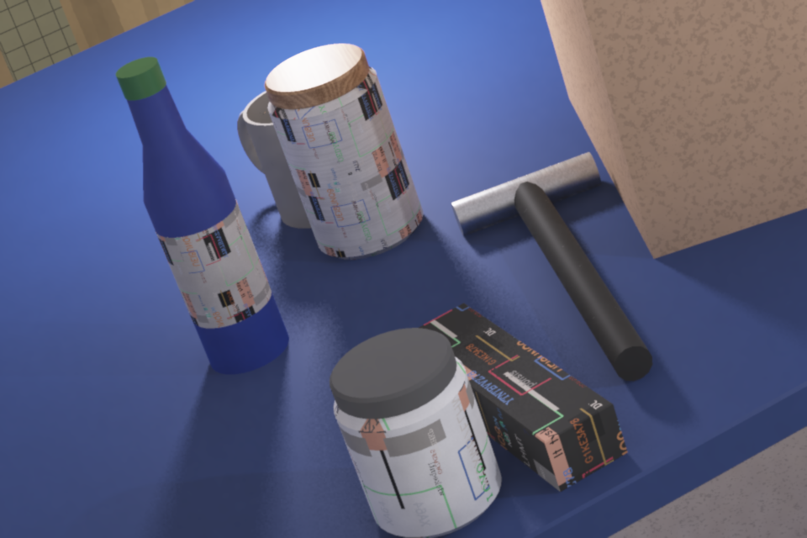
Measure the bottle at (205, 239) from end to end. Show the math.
Physical size: about 23.6 cm
Endpoints: (133, 60), (257, 368)
Apparent size = sqrt((257 - 133)^2 + (368 - 60)^2) = 332 px
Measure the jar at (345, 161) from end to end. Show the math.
Physical size: about 16.2 cm
Endpoints: (308, 50), (377, 254)
Apparent size = sqrt((377 - 308)^2 + (254 - 50)^2) = 215 px
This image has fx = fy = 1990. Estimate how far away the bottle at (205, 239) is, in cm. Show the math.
Distance from the camera = focal length * physical size / apparent size = 1990 * 23.6 / 332 = 141.5 cm
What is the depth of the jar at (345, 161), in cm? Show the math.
Distance from the camera = focal length * physical size / apparent size = 1990 * 16.2 / 215 = 149.9 cm
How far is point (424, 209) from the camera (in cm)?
154.4
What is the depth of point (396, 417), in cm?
112.8
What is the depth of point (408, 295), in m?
1.434
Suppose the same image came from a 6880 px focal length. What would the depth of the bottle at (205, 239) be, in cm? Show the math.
Distance from the camera = focal length * physical size / apparent size = 6880 * 23.6 / 332 = 489.1 cm
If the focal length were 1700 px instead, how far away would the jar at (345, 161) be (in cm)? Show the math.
Distance from the camera = focal length * physical size / apparent size = 1700 * 16.2 / 215 = 128.1 cm
